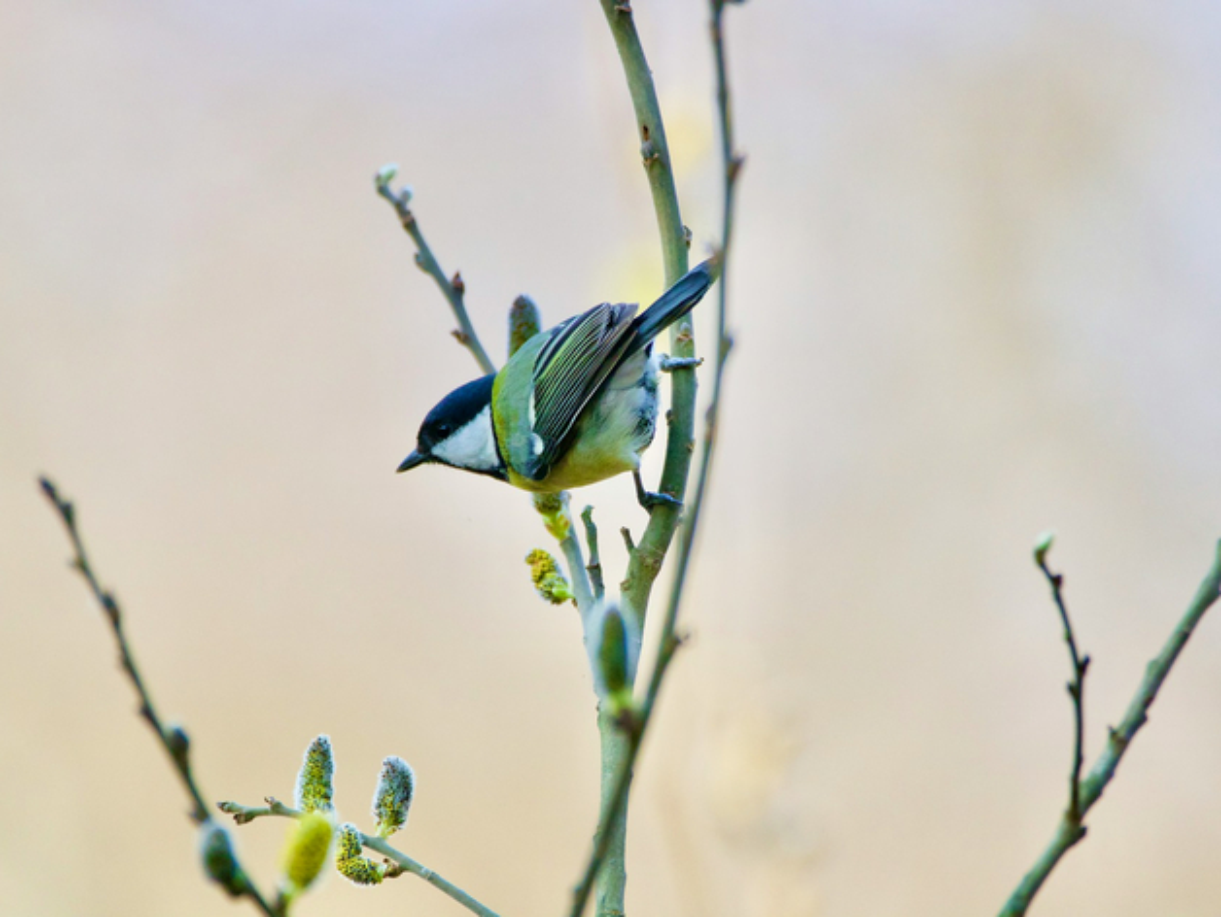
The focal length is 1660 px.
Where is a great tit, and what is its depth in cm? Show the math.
Pixel: (562, 399)
Opposite edges: (399, 469), (714, 278)
Span in the image = √((714 − 399)² + (469 − 278)²) = 368 px
True span ≈ 14.1 cm
Depth = focal length × true span / span in the image = 1660 × 14.1 / 368 = 63.6 cm
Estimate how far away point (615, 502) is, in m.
0.78
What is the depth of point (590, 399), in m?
0.62
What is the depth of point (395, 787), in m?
0.39
